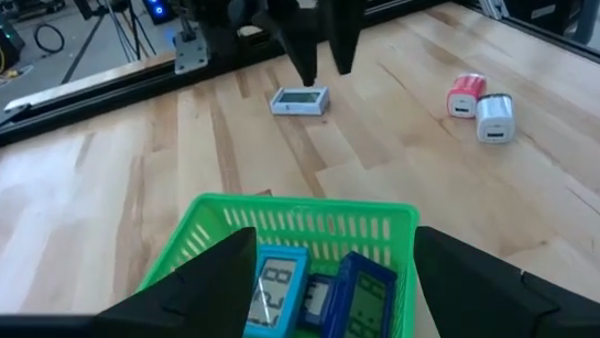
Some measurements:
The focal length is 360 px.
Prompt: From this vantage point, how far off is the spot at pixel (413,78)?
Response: 16.2 in.

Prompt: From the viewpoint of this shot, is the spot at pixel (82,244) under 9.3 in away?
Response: No.

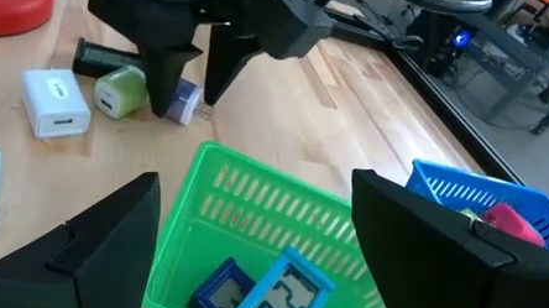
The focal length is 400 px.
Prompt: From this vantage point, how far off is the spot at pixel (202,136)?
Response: 13.1 in.

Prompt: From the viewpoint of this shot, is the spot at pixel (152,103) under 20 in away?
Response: Yes.

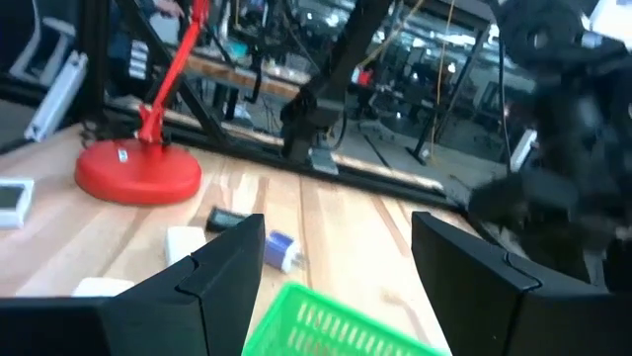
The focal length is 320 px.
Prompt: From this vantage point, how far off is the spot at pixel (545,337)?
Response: 2.1 in.

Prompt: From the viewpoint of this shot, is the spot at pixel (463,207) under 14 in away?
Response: No.

